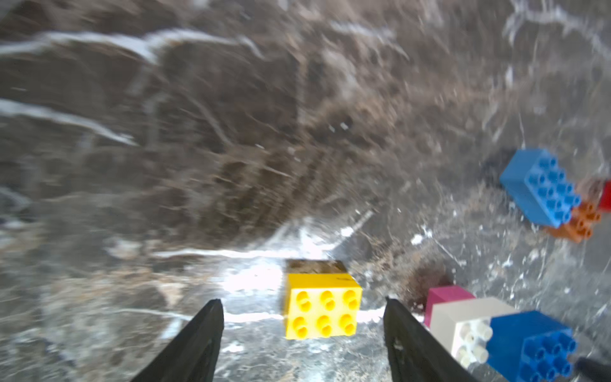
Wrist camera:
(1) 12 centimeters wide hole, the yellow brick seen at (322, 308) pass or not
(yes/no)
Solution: yes
